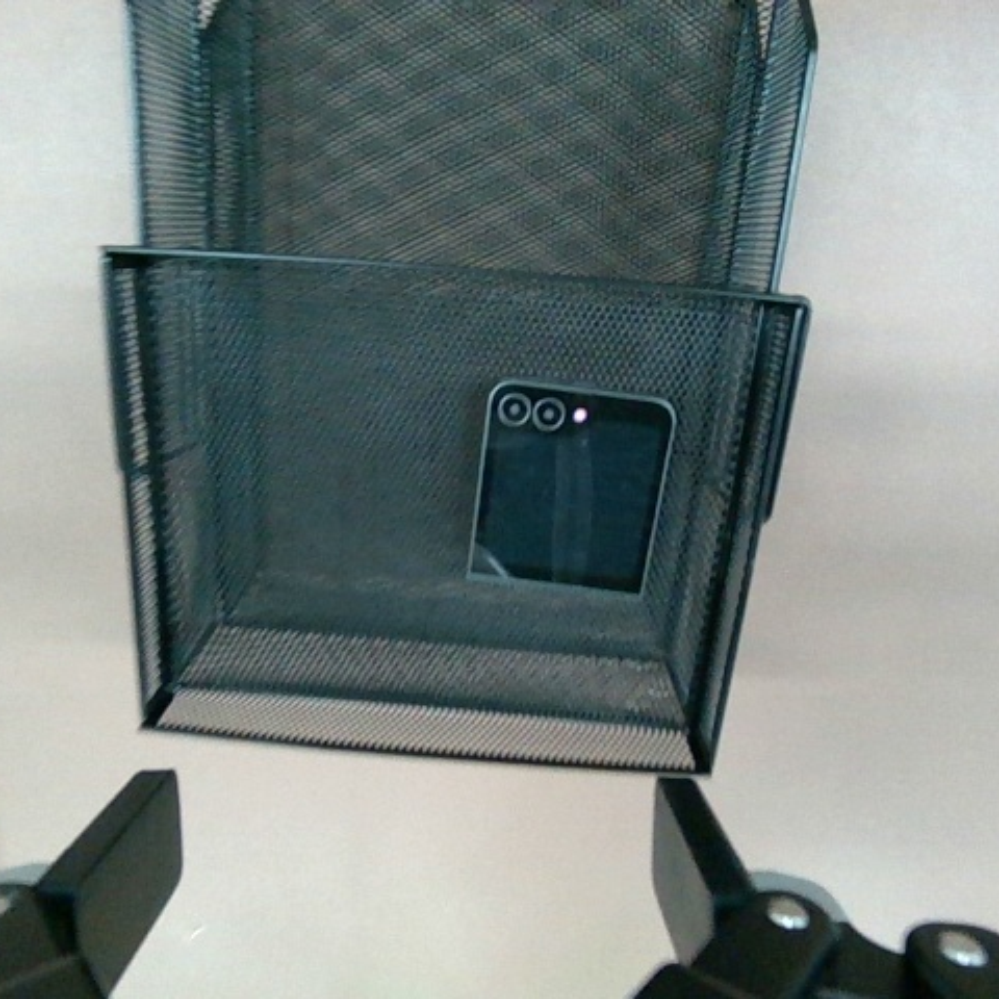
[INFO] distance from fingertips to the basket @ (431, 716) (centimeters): 20.1
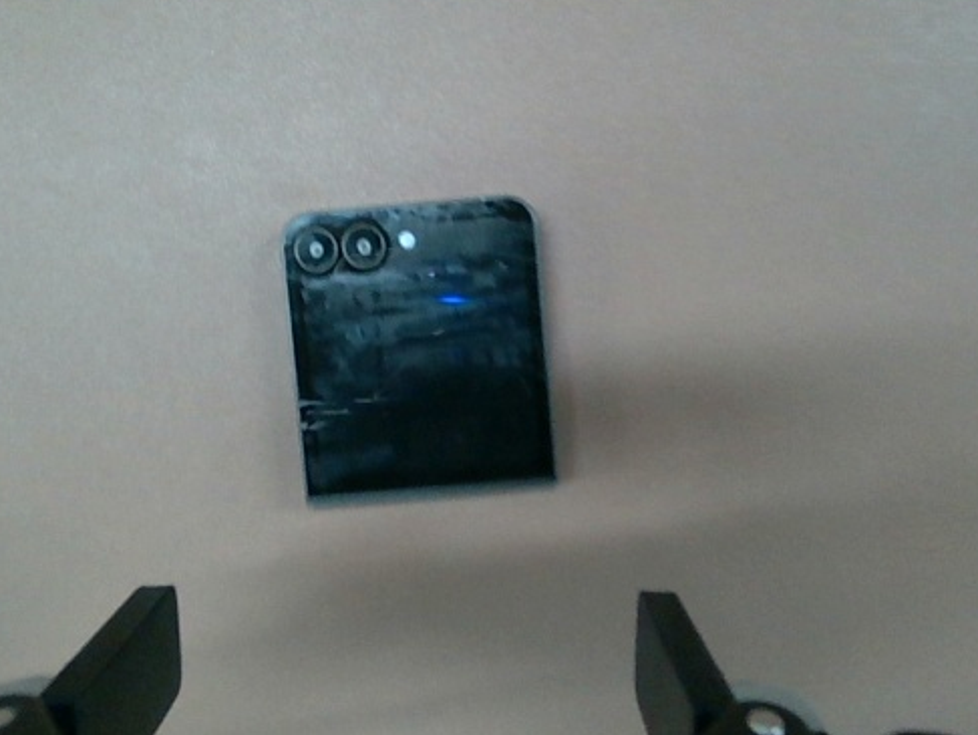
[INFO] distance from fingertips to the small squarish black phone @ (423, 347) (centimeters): 7.8
